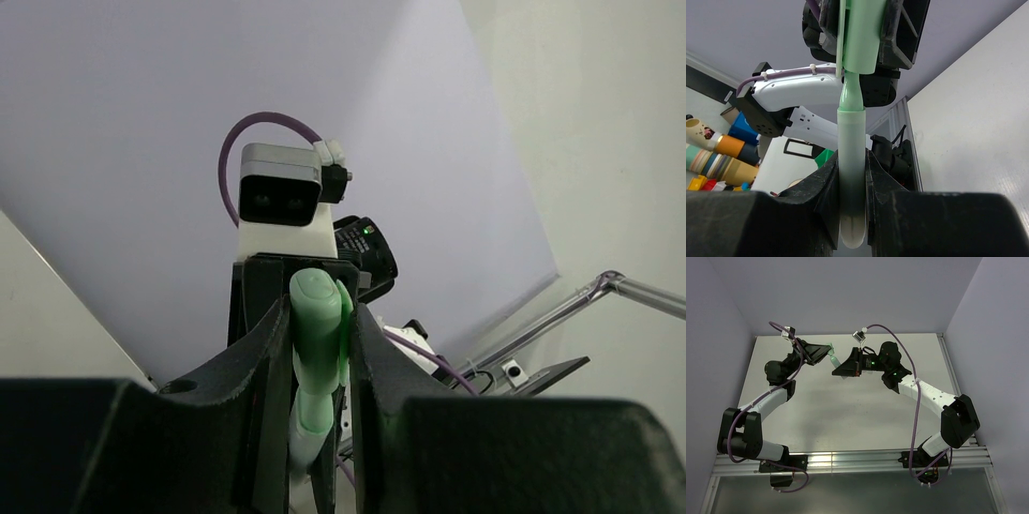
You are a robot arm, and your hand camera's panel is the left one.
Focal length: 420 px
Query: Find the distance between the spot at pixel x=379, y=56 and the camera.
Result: About 78.5 cm.
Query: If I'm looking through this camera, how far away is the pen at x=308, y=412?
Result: About 15.5 cm.
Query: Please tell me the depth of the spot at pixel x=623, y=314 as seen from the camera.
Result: About 113.2 cm.
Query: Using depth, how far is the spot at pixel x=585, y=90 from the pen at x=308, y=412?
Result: About 109.8 cm.
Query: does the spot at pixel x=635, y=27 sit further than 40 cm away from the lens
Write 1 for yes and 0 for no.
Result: 1
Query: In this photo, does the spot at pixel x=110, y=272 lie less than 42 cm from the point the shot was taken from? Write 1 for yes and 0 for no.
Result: 0
